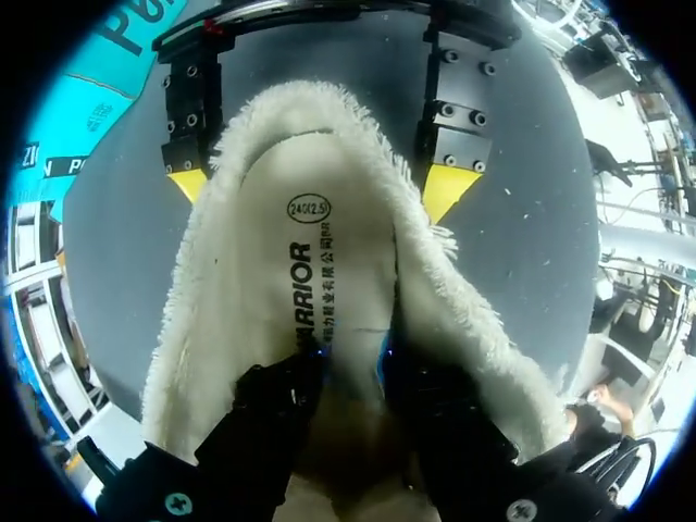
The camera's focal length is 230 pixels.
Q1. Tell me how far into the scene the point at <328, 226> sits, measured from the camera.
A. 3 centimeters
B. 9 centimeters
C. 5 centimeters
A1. B. 9 centimeters

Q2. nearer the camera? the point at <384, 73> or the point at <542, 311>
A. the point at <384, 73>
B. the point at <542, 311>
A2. A. the point at <384, 73>

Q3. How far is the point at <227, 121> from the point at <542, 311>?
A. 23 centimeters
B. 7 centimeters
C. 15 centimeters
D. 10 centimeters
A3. A. 23 centimeters

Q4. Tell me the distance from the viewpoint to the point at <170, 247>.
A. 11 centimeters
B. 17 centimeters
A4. A. 11 centimeters

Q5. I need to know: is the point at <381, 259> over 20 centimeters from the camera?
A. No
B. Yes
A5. A. No

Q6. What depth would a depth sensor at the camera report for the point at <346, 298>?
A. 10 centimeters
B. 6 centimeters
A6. A. 10 centimeters

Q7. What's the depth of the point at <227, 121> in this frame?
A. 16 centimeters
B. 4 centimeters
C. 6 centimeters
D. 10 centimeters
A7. D. 10 centimeters

